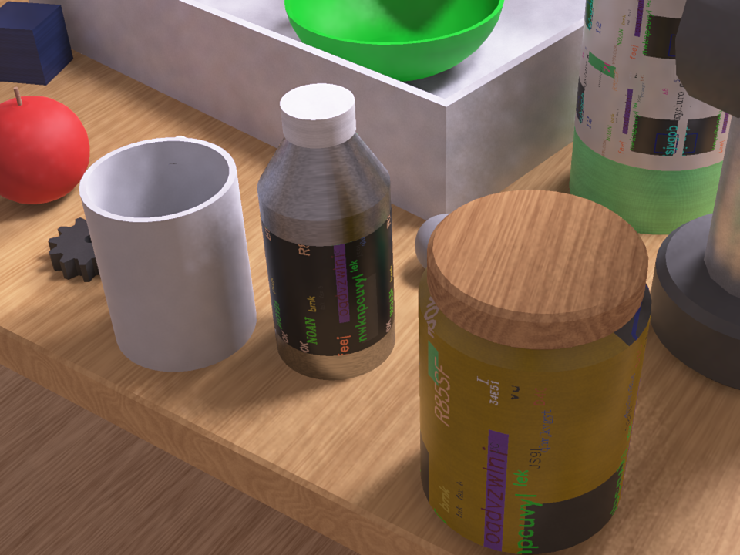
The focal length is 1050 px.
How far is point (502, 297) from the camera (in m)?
0.334
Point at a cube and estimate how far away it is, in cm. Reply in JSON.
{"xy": [32, 42], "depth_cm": 70.2}
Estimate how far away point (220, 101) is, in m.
0.662
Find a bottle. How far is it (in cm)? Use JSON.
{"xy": [327, 239], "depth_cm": 43.0}
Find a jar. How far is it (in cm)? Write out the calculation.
Location: (529, 367)
Edges: (419, 371), (640, 371)
Size in pixels = 640 − 419 = 221 px
True size ≈ 7.7 cm
Distance from the camera = focal length × true size ÷ size in pixels = 1050 × 7.7 ÷ 221 = 36.6 cm
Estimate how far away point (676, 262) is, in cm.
48.1
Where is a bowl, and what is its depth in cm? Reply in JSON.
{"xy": [396, 28], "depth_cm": 75.2}
